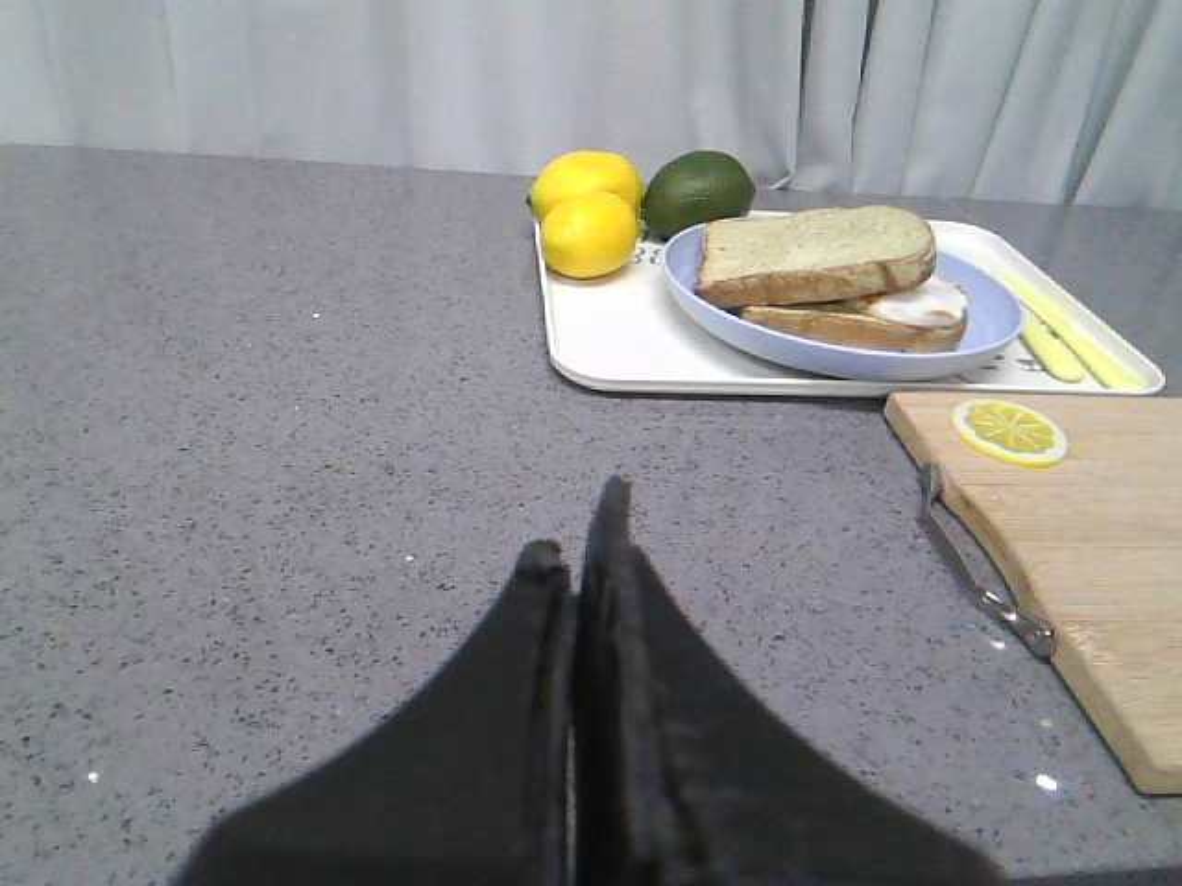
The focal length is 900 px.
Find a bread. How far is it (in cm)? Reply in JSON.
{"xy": [863, 250], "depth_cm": 55.0}
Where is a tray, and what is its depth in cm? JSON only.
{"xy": [621, 336], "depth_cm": 56.2}
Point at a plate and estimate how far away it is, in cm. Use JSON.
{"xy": [994, 312], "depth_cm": 58.0}
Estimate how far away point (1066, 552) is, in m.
0.40
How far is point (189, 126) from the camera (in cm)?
74.6
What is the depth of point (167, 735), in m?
0.30
